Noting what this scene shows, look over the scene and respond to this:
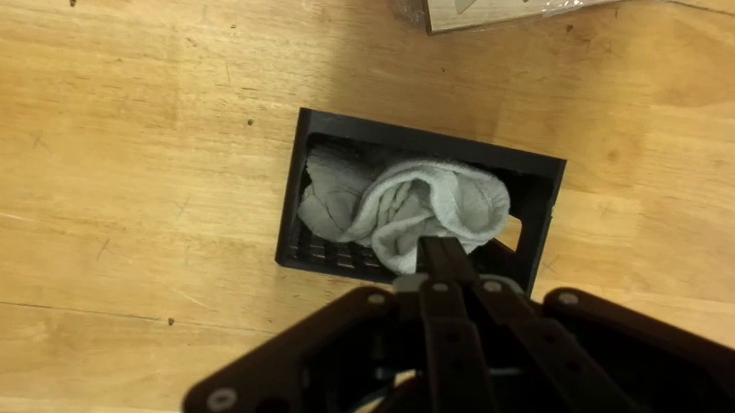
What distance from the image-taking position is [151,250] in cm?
34.9

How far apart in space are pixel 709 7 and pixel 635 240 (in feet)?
0.616

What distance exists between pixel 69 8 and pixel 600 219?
43.0 cm

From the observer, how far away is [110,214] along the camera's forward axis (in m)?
0.341

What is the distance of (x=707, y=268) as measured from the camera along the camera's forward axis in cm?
40.1

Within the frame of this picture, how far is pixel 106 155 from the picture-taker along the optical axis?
333 mm

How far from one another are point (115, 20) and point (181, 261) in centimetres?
18.0

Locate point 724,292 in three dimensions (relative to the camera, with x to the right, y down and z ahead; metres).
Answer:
(0.309, 0.075, 0.406)

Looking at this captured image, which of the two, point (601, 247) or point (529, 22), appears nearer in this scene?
point (529, 22)

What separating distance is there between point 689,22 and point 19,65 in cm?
49.5

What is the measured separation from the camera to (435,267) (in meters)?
0.143

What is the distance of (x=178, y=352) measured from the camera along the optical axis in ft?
1.202

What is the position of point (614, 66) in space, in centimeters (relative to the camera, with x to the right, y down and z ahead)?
(19.1, -10.9, 35.9)

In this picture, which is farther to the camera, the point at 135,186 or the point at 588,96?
the point at 588,96

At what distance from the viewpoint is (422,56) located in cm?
34.3

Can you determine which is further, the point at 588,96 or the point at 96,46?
the point at 588,96

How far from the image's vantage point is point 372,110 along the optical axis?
34.6cm
